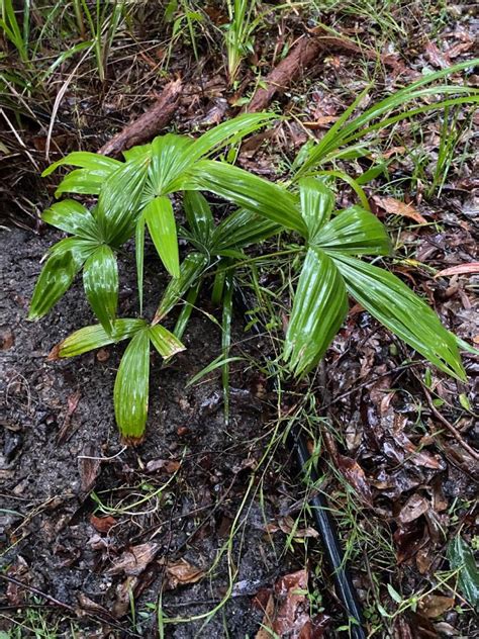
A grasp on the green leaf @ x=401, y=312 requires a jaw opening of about 0.06 meters.
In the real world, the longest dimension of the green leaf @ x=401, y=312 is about 0.24 meters.
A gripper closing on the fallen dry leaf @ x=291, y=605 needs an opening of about 0.04 meters.
